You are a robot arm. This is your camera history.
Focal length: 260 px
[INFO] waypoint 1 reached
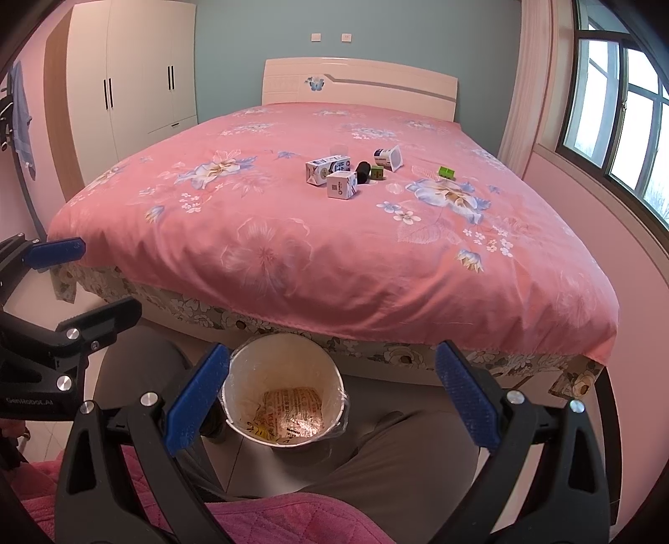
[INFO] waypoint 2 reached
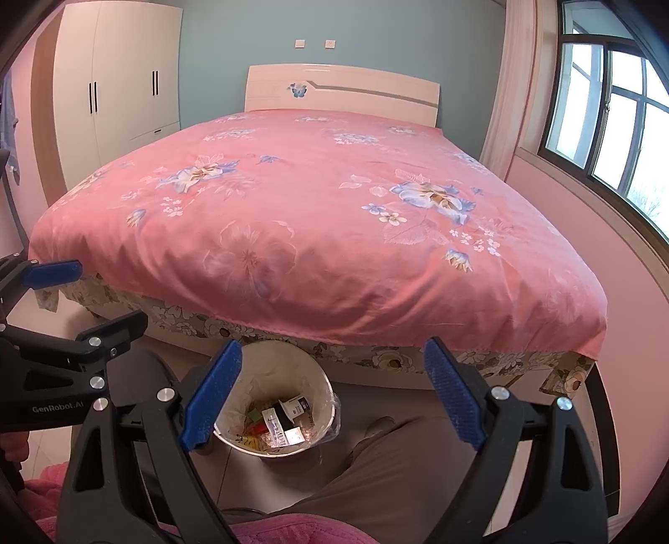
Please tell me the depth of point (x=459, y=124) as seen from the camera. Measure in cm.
190
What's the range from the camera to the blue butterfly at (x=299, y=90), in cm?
189
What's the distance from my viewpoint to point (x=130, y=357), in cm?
30
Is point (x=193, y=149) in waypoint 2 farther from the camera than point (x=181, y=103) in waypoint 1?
no
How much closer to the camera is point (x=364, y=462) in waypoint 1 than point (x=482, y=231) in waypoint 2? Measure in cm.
22
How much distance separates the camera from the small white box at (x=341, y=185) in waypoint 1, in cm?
47
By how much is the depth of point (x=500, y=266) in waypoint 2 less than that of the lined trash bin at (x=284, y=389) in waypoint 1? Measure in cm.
31
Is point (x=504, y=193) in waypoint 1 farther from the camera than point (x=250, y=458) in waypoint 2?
yes
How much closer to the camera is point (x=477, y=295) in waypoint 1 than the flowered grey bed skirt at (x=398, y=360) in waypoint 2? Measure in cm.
12
